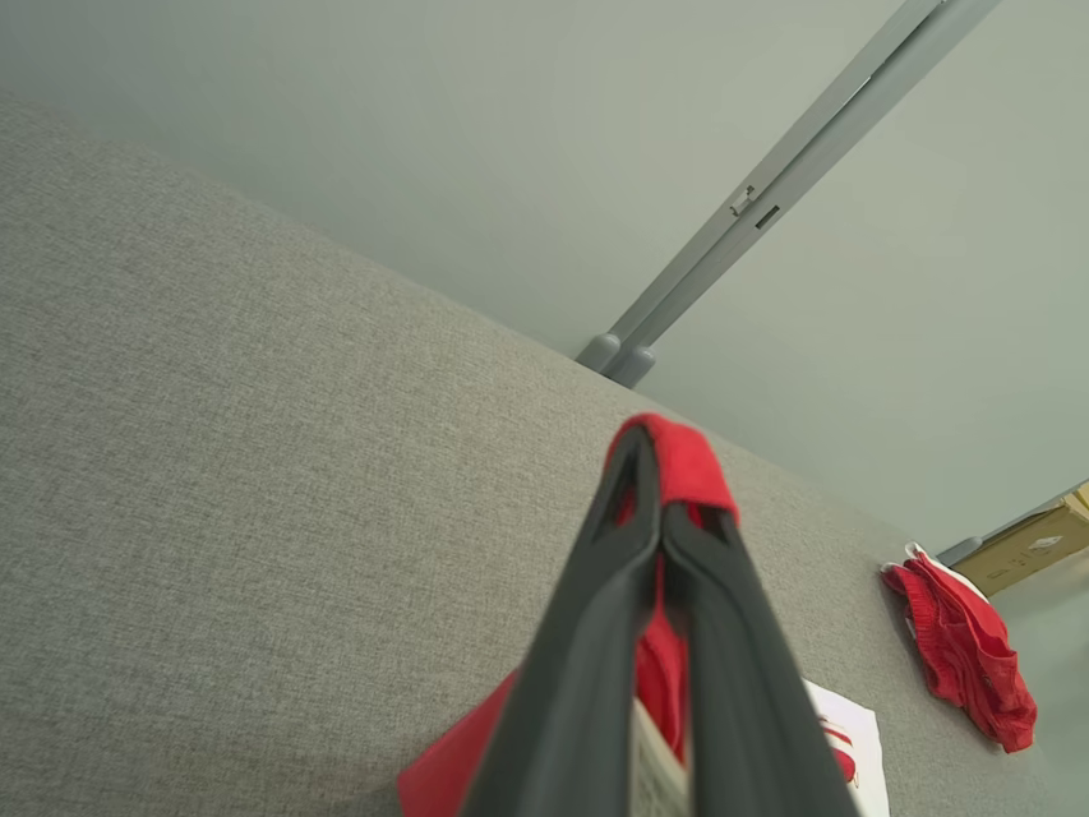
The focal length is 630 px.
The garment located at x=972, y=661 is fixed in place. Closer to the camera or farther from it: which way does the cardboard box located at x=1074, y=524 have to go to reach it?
closer

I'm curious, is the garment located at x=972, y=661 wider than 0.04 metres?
yes

